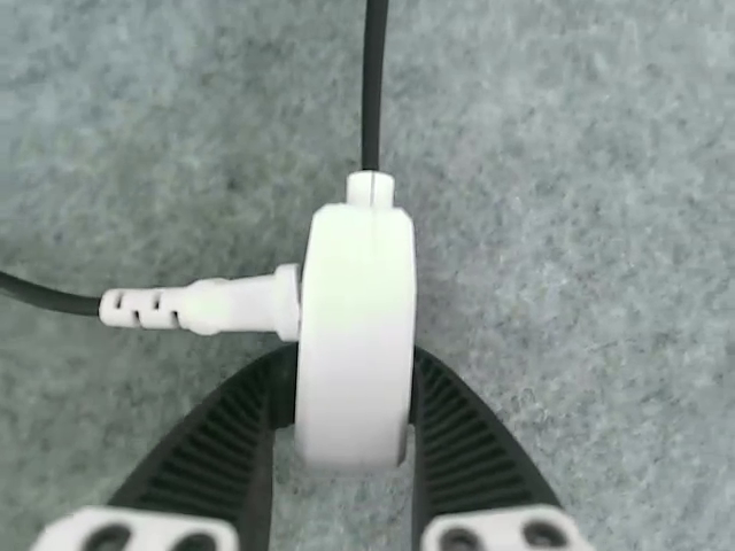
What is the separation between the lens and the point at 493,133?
12.1 centimetres

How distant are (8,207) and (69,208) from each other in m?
0.011

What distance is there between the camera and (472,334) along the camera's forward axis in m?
0.120

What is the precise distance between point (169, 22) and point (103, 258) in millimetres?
50

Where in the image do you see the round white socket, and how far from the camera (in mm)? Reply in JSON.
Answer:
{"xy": [357, 333], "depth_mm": 94}

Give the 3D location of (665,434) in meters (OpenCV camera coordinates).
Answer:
(0.072, 0.040, 0.132)

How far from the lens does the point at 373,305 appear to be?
94mm

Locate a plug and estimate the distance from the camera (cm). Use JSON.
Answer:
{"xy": [219, 303], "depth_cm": 9.4}

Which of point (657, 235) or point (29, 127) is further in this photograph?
point (657, 235)

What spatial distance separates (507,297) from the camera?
4.80 inches

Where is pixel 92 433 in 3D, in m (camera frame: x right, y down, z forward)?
(-0.057, 0.031, 0.102)

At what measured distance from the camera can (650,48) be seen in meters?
0.131

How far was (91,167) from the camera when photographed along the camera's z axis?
0.335 ft

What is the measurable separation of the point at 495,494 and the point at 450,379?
26mm

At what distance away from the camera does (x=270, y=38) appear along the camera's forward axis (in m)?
0.110

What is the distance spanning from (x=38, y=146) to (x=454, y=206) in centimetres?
8.6

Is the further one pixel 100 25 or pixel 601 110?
pixel 601 110

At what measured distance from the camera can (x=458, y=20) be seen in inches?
4.69
